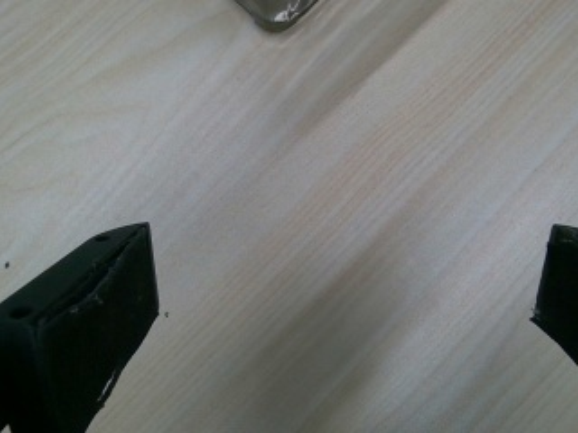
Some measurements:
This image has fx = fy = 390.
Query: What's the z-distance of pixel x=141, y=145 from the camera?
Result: 156 mm
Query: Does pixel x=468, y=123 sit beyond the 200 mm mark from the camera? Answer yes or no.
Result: No
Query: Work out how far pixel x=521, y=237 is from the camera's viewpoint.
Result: 147 mm
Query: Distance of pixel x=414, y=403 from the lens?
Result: 139 mm
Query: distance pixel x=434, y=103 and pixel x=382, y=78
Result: 24 mm
